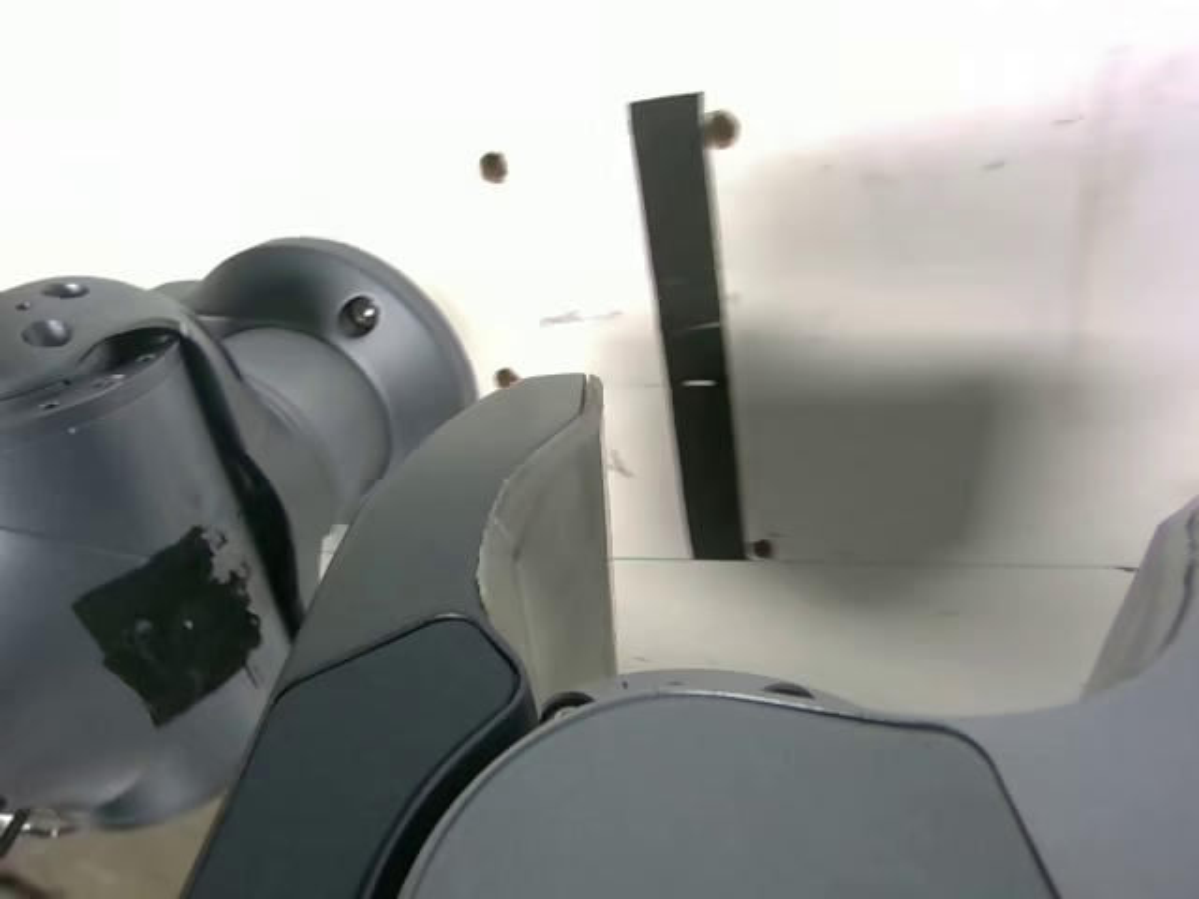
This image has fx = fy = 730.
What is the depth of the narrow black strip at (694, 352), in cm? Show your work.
Real size ~ 14.9 cm
Edges: (664, 98), (719, 559)
Size in pixels = sqrt((719 - 664)**2 + (559 - 98)**2) = 464 px
Distance from the camera = focal length * real size / size in pixels = 730 * 14.9 / 464 = 23.4 cm
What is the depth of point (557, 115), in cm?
19.6
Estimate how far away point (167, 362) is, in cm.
14.8
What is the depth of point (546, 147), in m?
0.201
